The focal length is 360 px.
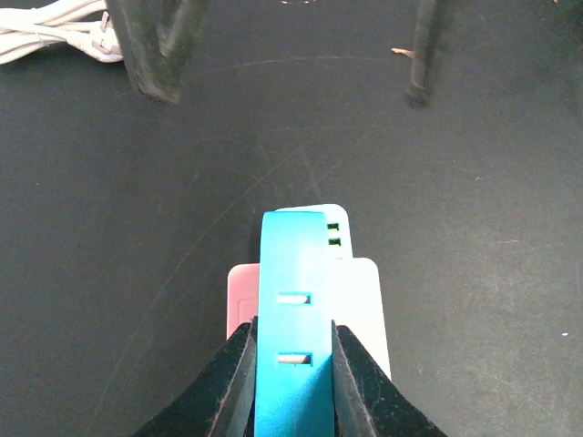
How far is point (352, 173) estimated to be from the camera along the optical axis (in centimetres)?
25.4

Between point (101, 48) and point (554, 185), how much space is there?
1.200ft

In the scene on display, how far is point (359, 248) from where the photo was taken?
0.767ft

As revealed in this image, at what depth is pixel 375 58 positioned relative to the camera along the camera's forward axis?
11.44 inches

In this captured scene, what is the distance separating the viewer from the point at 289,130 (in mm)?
274

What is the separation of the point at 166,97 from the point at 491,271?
20.7 cm

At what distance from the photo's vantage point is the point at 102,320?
0.235m

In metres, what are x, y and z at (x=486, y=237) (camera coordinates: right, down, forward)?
(0.124, 0.010, 0.227)

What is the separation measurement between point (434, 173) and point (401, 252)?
0.063 m

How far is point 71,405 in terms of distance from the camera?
0.217 meters

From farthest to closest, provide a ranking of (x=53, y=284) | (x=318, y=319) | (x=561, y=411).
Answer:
(x=53, y=284) > (x=561, y=411) > (x=318, y=319)

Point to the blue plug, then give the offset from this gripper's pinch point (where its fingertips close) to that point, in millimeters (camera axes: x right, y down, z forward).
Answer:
(291, 273), offset (-1, -21, -12)

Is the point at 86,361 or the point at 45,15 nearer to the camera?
the point at 86,361

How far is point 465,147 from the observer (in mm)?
252

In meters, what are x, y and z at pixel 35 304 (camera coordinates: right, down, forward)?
(-0.177, 0.057, 0.244)

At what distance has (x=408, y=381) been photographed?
202mm

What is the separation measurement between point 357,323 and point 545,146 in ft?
0.691

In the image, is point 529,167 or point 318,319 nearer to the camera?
point 318,319
